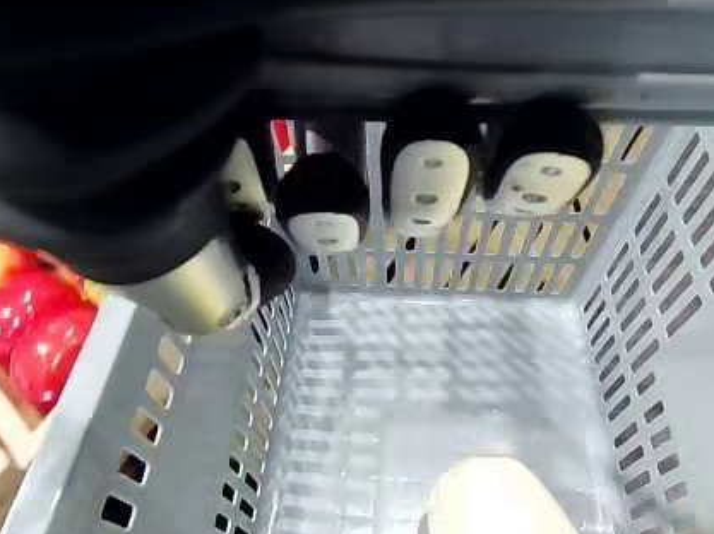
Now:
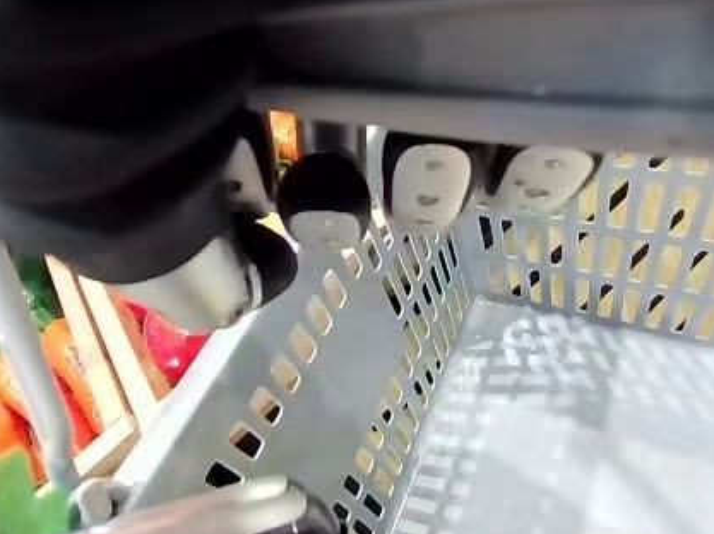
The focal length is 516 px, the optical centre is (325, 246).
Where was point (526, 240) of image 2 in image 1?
hidden
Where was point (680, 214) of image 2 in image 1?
hidden
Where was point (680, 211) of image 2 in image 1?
hidden
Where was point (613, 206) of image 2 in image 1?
hidden
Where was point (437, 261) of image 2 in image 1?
hidden
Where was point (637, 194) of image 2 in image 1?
hidden
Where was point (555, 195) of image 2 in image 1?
on the gripper
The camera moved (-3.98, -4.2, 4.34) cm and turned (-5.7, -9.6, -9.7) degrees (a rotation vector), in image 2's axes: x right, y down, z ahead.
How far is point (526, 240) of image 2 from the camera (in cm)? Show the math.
Same point in image 1: hidden, so can't triangulate
Depth ~ 30.5 cm
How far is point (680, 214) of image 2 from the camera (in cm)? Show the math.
Same point in image 1: hidden, so can't triangulate
Depth ~ 25.6 cm
